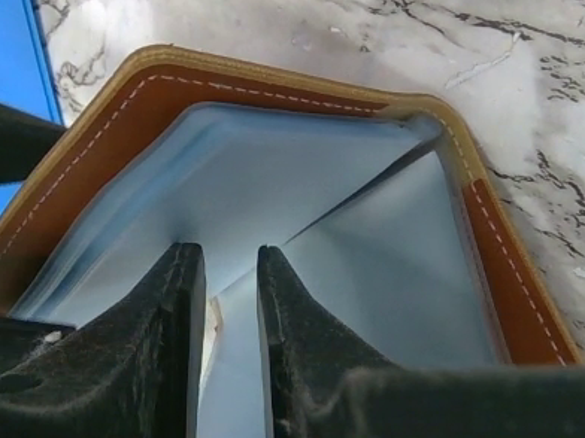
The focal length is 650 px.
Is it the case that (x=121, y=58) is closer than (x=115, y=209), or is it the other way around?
(x=115, y=209)

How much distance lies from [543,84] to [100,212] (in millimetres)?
98

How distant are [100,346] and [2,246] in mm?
65

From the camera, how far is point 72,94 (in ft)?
0.76

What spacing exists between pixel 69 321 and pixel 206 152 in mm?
63

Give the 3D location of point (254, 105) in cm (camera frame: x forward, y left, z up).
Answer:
(12.6, 0.8, 2.2)

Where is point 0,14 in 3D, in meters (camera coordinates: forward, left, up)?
(0.242, 0.115, 0.080)

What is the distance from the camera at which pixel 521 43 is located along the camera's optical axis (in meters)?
0.14

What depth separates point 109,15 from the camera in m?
0.21

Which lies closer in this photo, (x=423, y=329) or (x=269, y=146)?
(x=269, y=146)

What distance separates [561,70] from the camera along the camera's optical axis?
5.27 inches

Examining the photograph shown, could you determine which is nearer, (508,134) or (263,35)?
(508,134)

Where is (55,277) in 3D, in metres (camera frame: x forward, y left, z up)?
(0.150, 0.056, -0.014)

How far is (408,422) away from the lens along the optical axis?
0.03 metres

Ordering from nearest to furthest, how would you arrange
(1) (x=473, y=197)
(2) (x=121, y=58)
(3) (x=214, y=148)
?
(3) (x=214, y=148)
(1) (x=473, y=197)
(2) (x=121, y=58)

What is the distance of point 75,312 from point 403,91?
0.315ft

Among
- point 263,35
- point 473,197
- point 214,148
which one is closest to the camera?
point 214,148

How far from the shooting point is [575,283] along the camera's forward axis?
14.4 cm

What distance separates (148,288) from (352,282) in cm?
6.8

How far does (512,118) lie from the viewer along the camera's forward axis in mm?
142

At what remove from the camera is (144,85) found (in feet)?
0.37

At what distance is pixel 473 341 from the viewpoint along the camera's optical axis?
0.483 ft

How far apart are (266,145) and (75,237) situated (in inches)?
1.95
